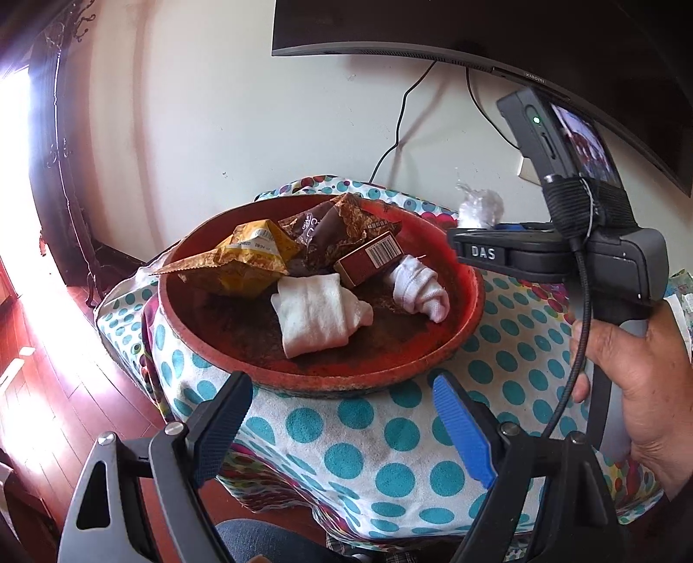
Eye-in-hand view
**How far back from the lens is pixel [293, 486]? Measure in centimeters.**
About 25.6 centimeters.

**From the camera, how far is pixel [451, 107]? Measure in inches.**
About 15.1 inches.

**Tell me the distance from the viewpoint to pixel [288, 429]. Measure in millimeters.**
About 154 millimeters.

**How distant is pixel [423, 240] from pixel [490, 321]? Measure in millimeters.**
About 147 millimeters.

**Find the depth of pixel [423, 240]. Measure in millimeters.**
About 341 millimeters.

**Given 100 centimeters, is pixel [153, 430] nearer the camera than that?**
Yes.

